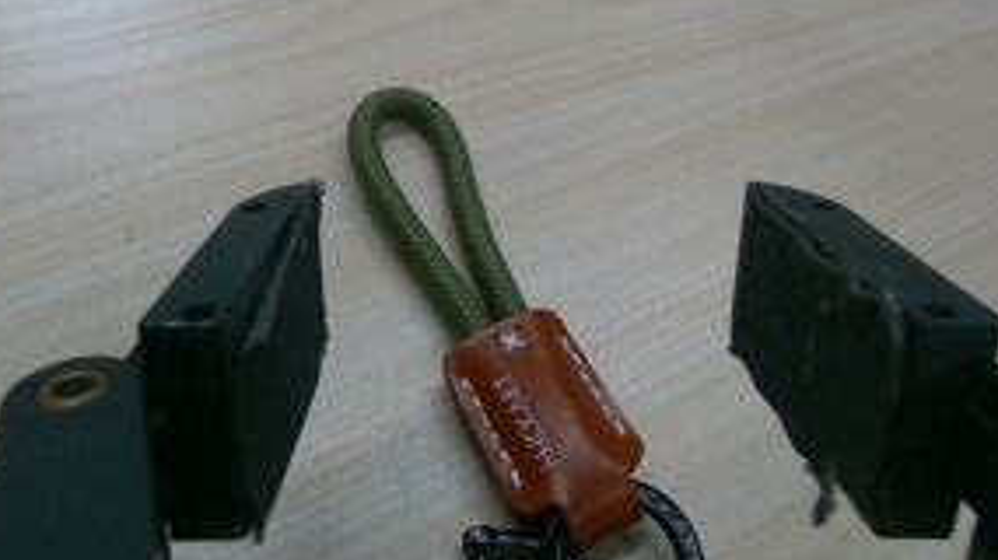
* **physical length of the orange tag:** 3.8 cm.
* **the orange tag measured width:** 2.4 cm.
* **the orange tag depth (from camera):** 12.2 cm.
